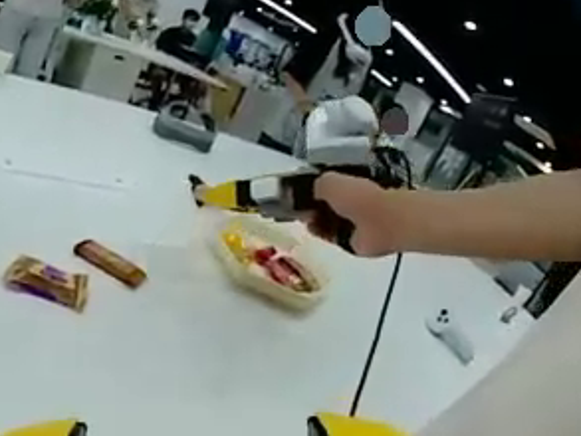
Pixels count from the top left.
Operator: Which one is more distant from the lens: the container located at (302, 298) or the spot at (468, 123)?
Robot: spot at (468, 123)
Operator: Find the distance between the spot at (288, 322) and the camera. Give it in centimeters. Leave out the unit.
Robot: 55.6
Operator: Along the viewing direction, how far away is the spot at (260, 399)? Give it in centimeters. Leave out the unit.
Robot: 39.5
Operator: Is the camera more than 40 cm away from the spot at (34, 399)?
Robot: no
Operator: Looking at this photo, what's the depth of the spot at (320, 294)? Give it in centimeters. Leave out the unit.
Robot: 63.4
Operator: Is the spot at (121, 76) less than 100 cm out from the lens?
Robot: no
